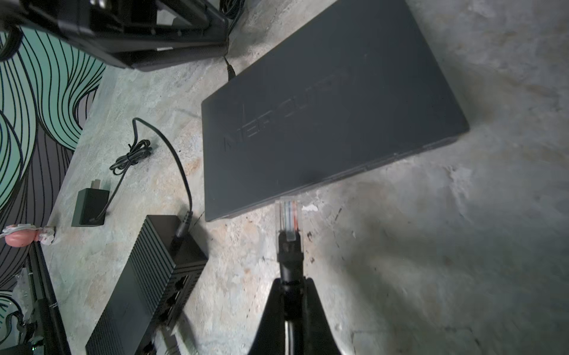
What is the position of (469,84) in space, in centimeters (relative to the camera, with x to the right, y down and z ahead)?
(9.1, -4.3, 10.3)

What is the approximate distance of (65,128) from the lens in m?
0.464

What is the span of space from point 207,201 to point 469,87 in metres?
0.174

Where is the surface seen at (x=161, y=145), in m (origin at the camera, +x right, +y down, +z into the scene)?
(-0.165, -0.034, 0.251)

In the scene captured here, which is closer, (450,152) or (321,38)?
(450,152)

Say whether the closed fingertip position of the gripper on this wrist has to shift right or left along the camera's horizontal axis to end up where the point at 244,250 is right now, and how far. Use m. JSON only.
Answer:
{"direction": "left", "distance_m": 0.036}

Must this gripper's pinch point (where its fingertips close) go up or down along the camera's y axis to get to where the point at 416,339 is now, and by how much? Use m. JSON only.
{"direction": "down", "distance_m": 0.022}

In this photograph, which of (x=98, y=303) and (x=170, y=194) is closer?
(x=170, y=194)

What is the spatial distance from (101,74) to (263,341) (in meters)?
0.685

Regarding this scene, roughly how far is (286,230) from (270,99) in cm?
9.0

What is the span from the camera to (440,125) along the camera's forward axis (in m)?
0.084

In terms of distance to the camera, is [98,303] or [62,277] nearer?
[98,303]

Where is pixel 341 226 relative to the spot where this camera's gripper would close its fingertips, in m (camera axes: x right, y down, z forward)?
(0.031, -0.021, 0.027)

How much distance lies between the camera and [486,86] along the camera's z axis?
99 millimetres

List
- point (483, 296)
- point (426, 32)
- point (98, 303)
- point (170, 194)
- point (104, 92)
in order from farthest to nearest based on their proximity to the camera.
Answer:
1. point (104, 92)
2. point (98, 303)
3. point (170, 194)
4. point (426, 32)
5. point (483, 296)

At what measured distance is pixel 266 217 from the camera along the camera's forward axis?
150mm

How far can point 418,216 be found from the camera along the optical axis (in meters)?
0.103

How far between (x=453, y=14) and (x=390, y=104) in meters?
0.071

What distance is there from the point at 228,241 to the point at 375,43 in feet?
0.531

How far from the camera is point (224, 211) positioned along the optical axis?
140 mm

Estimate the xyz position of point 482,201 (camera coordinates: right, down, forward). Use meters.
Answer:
(0.087, 0.012, 0.092)

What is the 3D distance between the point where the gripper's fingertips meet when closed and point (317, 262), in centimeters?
3.4

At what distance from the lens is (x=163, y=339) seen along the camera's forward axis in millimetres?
155

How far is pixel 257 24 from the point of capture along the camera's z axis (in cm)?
20.2

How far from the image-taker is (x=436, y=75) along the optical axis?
8.9 cm

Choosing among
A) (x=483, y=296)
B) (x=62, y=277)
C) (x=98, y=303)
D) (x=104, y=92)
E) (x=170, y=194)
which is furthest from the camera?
(x=104, y=92)

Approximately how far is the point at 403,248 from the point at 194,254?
156mm
